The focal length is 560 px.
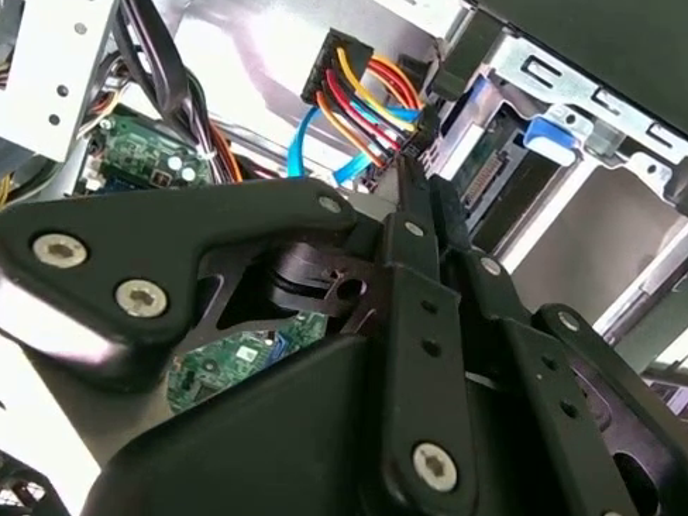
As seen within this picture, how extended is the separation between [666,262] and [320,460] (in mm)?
171

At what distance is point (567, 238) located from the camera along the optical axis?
0.281m

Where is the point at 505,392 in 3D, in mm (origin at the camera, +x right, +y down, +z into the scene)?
(27, 22, 92)

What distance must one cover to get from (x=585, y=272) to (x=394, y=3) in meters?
0.167

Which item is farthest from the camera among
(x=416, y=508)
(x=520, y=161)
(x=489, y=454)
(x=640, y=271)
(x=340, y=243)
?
(x=640, y=271)

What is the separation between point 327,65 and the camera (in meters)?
0.173

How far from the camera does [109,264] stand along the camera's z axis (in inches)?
2.93

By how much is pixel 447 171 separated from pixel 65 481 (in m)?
0.155

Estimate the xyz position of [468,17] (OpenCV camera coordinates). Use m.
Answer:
(0.034, -0.066, 0.148)

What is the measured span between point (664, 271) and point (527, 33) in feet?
0.337

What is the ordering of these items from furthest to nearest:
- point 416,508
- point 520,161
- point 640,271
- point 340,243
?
point 640,271 → point 520,161 → point 340,243 → point 416,508

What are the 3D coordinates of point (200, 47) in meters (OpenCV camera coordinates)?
(-0.081, -0.120, 0.316)

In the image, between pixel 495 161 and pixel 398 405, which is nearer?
pixel 398 405

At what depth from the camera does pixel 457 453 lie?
6.8cm

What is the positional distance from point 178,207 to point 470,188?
12.9 centimetres

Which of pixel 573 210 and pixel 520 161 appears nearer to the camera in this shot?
pixel 520 161

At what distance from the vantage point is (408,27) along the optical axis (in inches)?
12.08

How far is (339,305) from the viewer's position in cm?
11.4

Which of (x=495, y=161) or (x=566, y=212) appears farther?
(x=566, y=212)

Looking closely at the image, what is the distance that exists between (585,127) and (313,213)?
0.111 meters

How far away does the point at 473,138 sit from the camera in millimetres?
188

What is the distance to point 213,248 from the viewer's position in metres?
0.089

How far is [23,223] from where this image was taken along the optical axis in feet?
0.241
